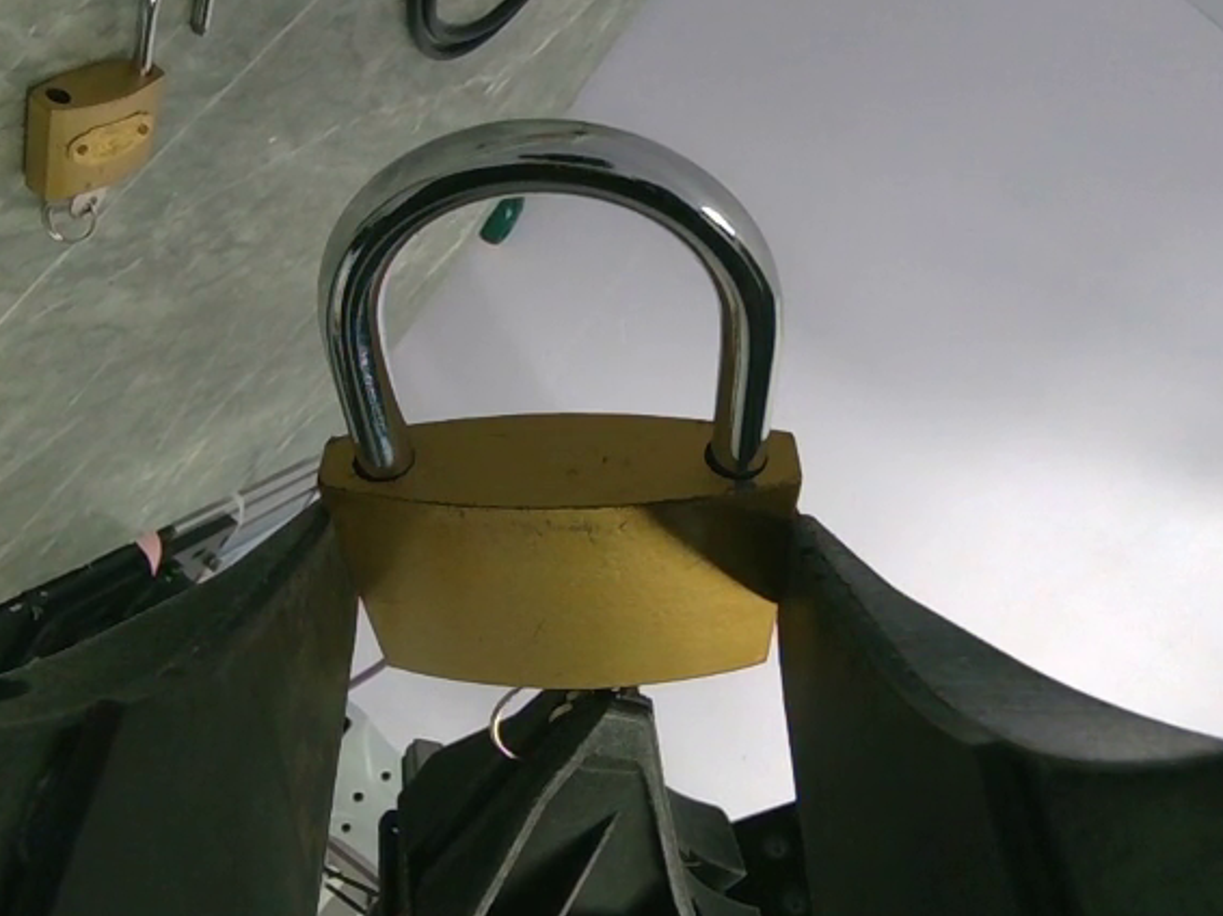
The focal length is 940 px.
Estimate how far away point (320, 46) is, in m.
0.336
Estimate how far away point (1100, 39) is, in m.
0.730
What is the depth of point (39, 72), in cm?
22.9
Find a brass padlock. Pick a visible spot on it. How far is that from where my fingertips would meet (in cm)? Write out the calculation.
Where the fingertips would meet: at (579, 526), depth: about 14.9 cm
Brass padlock: at (565, 541), depth: about 12.6 cm
Forward = object depth - fingertip depth = 12.6 - 14.9 = -2.3 cm
Right of the fingertips: about -0.1 cm
Down from the fingertips: about -0.1 cm
Total distance = sqrt(forward^2 + right^2 + down^2) = sqrt((-2.3)^2 + (-0.1)^2 + (-0.1)^2) = 2.3 cm
